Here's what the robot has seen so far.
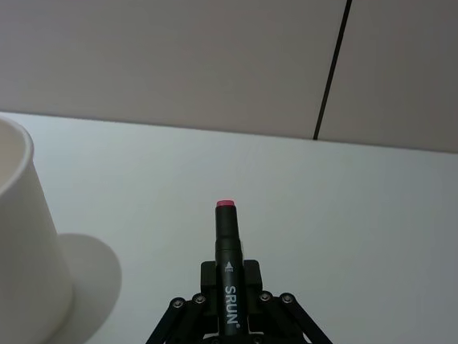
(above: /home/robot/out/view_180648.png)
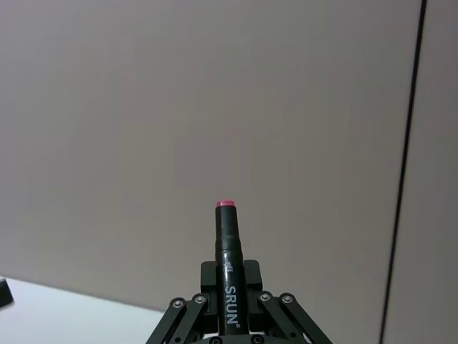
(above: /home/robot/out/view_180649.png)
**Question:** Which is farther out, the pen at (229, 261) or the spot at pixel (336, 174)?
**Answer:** spot at pixel (336, 174)

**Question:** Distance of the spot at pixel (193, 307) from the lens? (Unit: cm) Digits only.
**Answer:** 12.5

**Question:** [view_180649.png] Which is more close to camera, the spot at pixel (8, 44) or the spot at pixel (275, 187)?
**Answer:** spot at pixel (275, 187)

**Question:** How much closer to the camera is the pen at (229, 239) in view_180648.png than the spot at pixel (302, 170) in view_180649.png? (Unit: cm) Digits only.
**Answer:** 17.1

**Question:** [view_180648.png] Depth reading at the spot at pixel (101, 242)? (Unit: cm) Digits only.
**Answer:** 24.2

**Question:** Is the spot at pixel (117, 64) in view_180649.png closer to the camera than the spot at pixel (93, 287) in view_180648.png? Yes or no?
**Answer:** No

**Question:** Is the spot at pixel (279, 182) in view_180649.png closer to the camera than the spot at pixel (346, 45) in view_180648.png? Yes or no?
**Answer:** No

